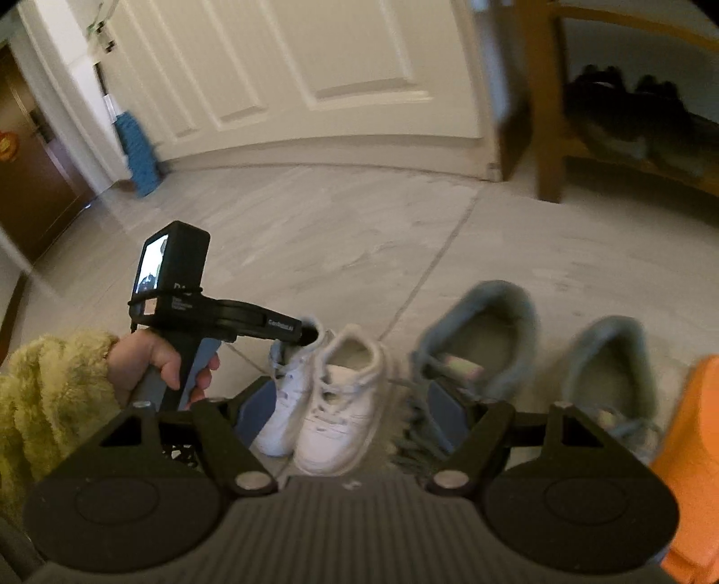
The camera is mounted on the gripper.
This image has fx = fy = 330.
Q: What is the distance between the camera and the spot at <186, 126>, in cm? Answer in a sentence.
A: The spot at <186, 126> has a depth from the camera of 82.0 centimeters.
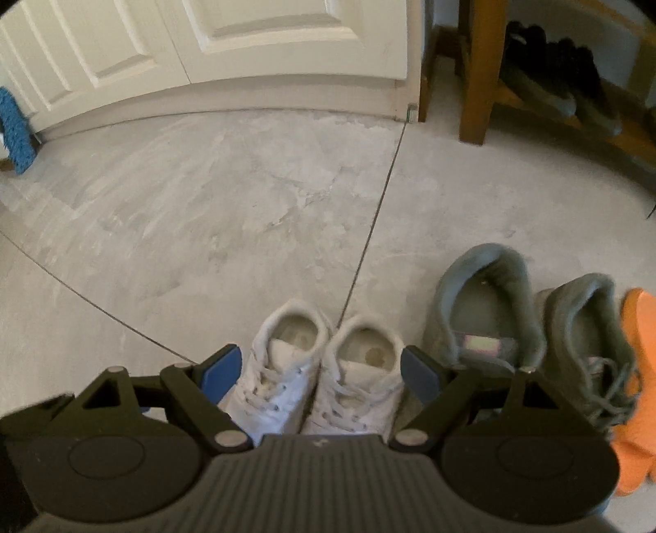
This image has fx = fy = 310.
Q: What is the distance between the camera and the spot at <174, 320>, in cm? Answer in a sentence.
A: The spot at <174, 320> has a depth from the camera of 30.4 centimeters.
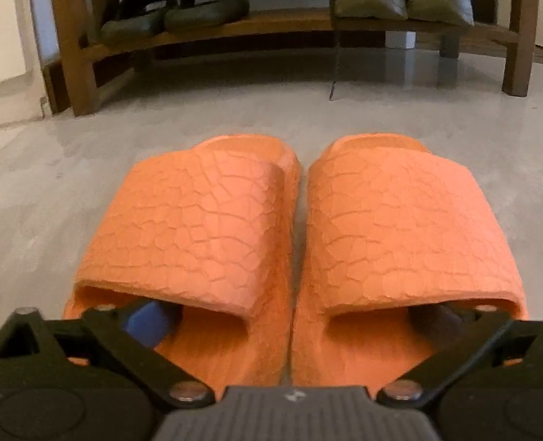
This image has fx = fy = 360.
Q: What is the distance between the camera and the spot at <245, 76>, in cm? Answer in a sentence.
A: The spot at <245, 76> has a depth from the camera of 52.1 centimeters.
